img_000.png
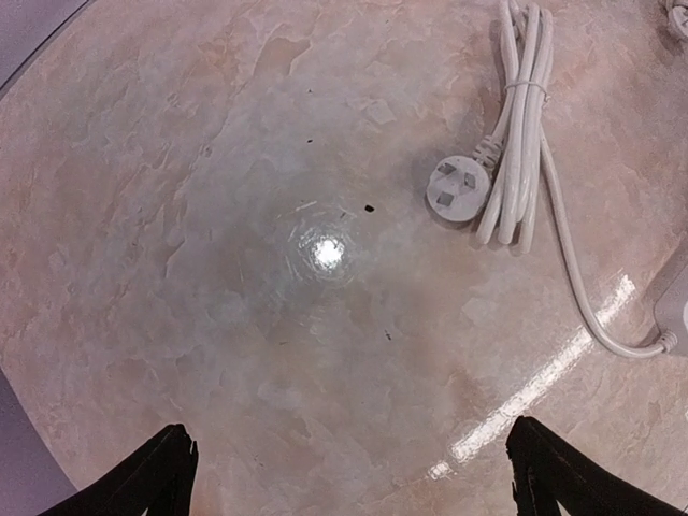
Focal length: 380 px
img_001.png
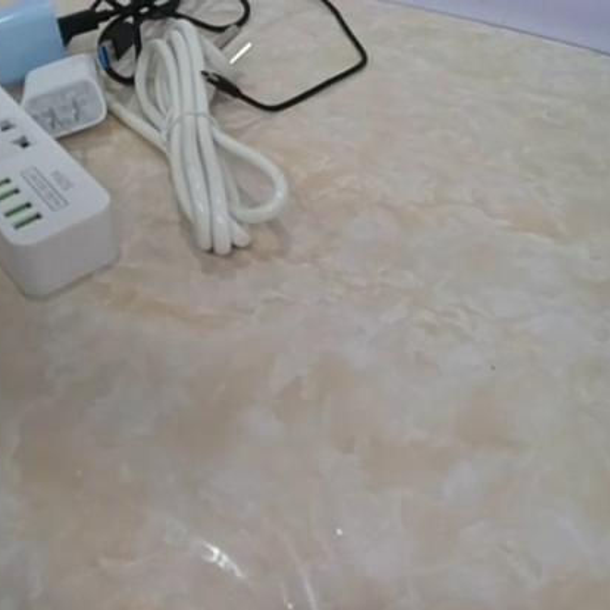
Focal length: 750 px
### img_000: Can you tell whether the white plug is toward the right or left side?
right

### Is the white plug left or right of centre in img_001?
left

